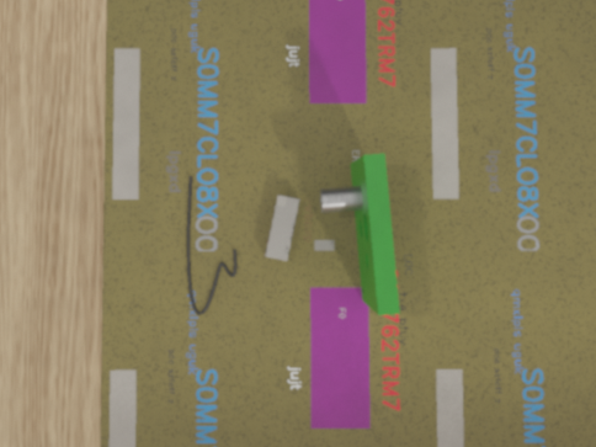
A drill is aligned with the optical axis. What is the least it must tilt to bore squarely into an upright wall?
87°

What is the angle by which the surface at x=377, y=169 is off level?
0°

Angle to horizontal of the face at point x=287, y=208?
0°

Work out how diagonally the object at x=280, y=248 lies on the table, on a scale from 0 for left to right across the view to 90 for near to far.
78°

